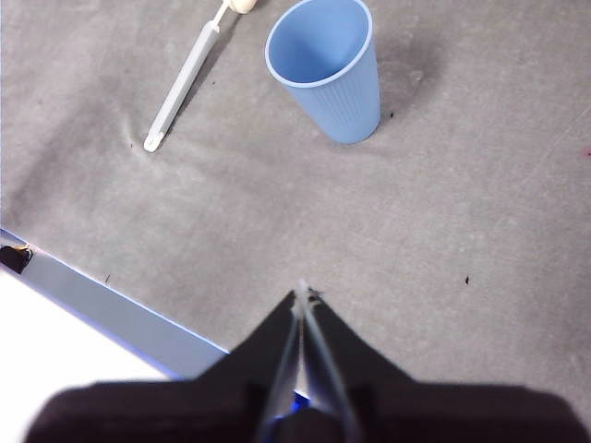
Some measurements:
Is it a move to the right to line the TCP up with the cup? Yes.
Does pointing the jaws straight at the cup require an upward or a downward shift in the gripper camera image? The answer is up.
